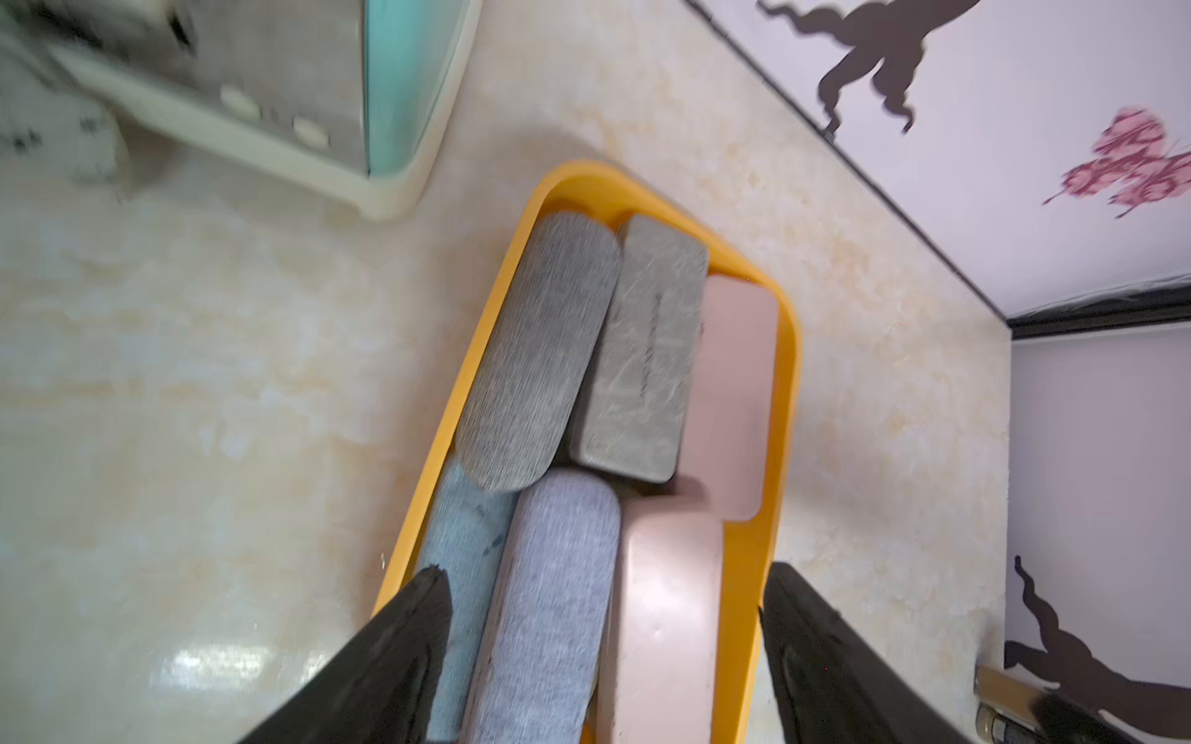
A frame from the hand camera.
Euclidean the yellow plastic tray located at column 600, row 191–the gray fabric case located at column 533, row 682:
26 cm
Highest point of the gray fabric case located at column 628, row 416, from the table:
7 cm
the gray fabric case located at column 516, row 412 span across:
5 cm
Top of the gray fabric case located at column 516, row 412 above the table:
8 cm
